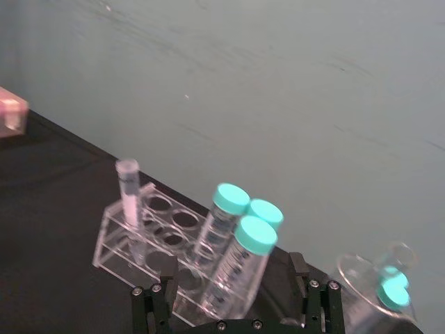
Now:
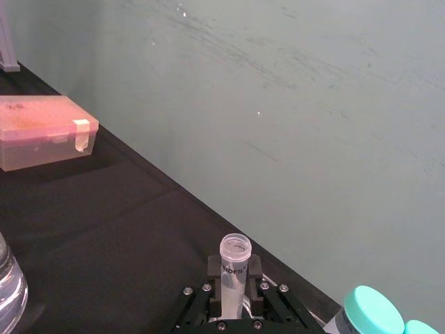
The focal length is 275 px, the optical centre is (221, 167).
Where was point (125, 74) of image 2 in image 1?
[56, 68]
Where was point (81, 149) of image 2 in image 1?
[13, 128]
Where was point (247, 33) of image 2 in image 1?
[168, 24]
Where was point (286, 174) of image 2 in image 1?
[217, 148]
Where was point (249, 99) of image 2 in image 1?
[177, 84]
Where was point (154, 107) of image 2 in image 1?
[89, 99]
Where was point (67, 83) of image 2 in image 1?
out of view
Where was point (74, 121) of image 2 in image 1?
[2, 101]
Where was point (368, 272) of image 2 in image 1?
[292, 224]
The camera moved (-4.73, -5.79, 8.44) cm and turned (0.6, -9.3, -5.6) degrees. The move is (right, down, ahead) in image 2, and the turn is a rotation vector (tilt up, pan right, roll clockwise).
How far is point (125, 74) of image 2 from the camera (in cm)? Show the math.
Same point in image 1: (56, 68)
Lens distortion: small
Without the rotation = (56, 68) rotated by (-0.6, 9.3, 5.6) degrees = (121, 66)
Parallax in y = 66 - 74 = -8 px, too small to triangulate
Estimated depth ~ 88.8 cm
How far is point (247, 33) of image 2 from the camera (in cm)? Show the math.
Same point in image 1: (168, 24)
Lens distortion: small
Without the rotation = (168, 24) rotated by (-0.6, 9.3, 5.6) degrees = (227, 27)
Parallax in x = 227 - 247 = -20 px
Pixels from centre = 227 - 221 = 6 px
Depth = (focal length * move right - pixels from centre * move ahead) / parallax = (275 * (-4.73) - 6 * 8.44) / (-20) = (-1300.75 - 50.64) / (-20) = -1351.39 / (-20) = 67.6 cm
